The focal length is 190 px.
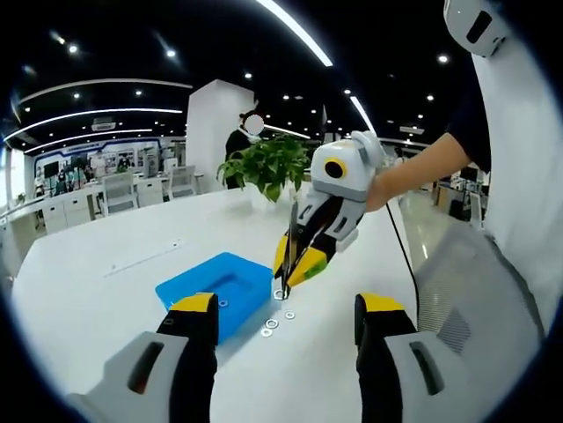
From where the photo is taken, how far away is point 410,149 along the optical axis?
4.67m

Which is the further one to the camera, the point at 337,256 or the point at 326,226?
the point at 337,256

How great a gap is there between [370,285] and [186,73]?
4008 mm

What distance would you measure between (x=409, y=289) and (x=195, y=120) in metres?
3.89

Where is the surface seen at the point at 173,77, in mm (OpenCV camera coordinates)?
(-2167, -2614, 2402)

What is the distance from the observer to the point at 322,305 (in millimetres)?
284

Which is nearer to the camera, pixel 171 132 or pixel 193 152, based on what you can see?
pixel 193 152

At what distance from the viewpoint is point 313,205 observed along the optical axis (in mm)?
237

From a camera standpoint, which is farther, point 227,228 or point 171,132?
point 171,132

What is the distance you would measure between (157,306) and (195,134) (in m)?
3.59

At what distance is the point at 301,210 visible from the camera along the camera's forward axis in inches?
9.42

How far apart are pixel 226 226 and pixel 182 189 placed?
94.53 inches

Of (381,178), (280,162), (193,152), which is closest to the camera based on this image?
(381,178)

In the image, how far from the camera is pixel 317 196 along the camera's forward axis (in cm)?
24.7

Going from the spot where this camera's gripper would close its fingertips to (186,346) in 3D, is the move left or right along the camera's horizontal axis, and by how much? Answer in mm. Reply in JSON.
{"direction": "left", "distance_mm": 44}

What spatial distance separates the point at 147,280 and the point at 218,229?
0.32m

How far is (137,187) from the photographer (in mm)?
1868

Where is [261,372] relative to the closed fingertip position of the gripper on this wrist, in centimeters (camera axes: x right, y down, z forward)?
(-3.1, 13.0, 4.3)

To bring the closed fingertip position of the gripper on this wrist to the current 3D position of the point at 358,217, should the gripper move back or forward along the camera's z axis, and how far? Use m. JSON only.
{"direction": "forward", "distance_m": 0.090}

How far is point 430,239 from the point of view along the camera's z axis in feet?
7.82

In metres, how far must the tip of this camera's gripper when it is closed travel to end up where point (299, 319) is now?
0.17

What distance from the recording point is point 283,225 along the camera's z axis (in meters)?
0.67

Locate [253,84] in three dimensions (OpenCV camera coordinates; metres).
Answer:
(-0.669, -2.725, 3.227)

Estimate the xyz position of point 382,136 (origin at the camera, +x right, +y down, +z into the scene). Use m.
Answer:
(3.018, -2.383, 4.880)

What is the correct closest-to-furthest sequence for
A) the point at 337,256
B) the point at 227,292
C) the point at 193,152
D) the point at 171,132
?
the point at 227,292 < the point at 337,256 < the point at 193,152 < the point at 171,132

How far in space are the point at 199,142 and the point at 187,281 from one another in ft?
11.15

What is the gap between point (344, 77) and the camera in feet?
9.34
